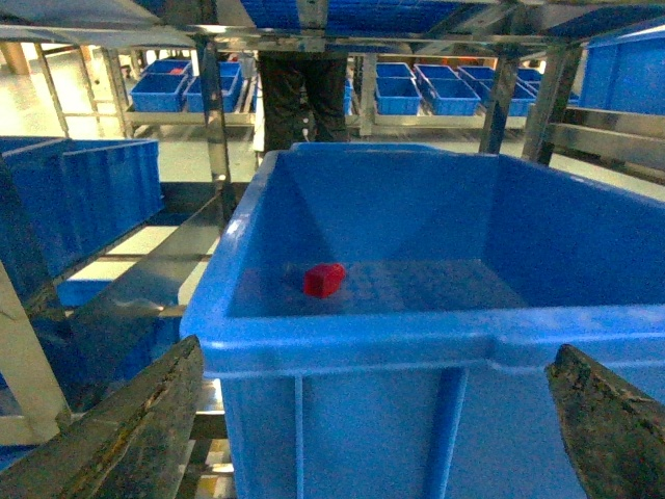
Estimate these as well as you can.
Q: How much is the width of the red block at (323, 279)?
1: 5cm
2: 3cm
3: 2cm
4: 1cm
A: 1: 5cm
